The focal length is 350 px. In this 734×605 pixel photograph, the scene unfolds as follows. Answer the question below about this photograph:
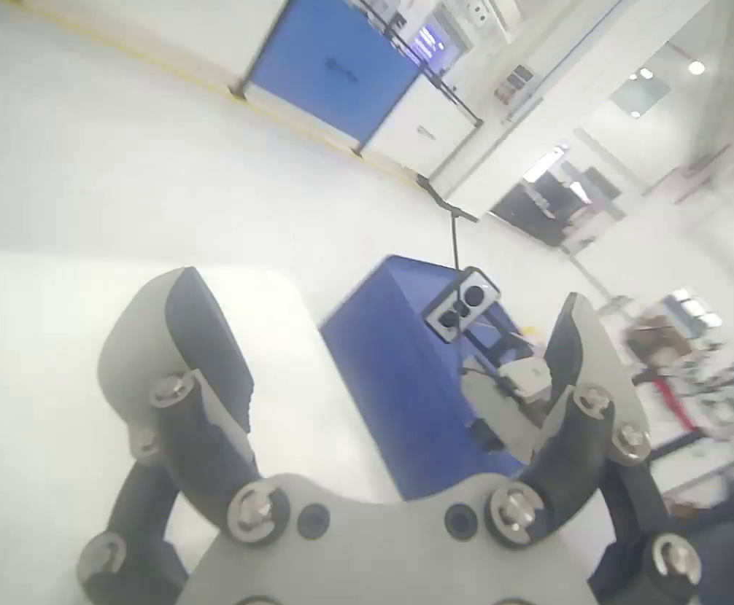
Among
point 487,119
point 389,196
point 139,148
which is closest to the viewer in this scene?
point 139,148

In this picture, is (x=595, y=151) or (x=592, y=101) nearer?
(x=592, y=101)

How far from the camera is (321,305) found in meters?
1.809

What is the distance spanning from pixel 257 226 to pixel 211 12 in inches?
64.08

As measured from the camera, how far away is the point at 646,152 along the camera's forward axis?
18.701 feet

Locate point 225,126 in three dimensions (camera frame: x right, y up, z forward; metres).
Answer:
(-0.963, 1.190, 2.329)

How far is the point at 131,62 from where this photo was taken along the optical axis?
2.104 m

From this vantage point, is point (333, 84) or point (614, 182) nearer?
point (333, 84)

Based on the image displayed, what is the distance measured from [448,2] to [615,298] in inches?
228.05

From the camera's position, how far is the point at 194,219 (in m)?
1.640

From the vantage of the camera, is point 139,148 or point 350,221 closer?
point 139,148

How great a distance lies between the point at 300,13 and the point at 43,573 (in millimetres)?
3188

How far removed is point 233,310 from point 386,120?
3.602 m

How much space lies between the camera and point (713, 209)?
5309 millimetres

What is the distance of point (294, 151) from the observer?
2805 mm

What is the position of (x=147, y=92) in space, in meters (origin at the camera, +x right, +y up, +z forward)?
(-1.297, 1.226, 1.996)

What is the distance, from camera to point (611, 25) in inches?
123.90

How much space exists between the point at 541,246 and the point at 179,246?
6777 mm

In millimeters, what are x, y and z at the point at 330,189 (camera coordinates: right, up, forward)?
(-292, 916, 2796)

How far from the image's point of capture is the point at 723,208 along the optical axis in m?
5.208

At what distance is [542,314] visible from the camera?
4.290 m

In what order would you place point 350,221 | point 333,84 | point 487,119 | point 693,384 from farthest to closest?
point 693,384 → point 487,119 → point 333,84 → point 350,221

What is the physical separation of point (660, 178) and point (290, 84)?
21.835ft
